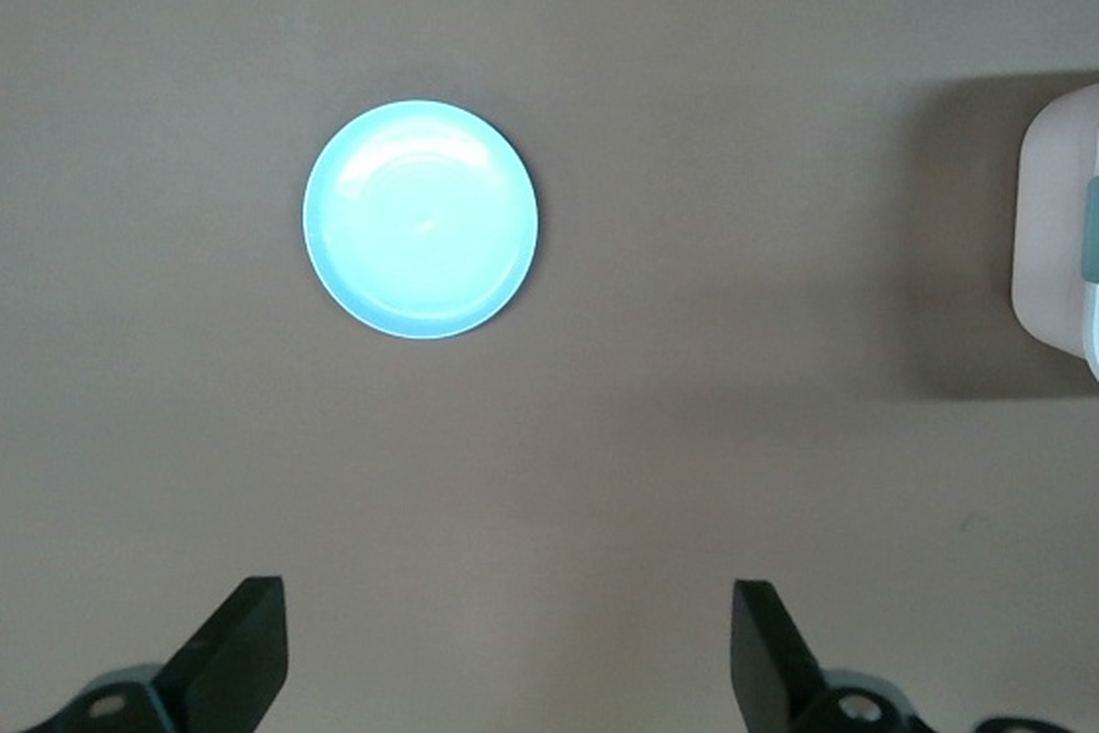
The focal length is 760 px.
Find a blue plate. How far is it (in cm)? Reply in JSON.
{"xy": [421, 202], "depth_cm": 60.3}
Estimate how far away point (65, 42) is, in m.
0.59
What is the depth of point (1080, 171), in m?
0.48
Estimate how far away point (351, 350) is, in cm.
63.3
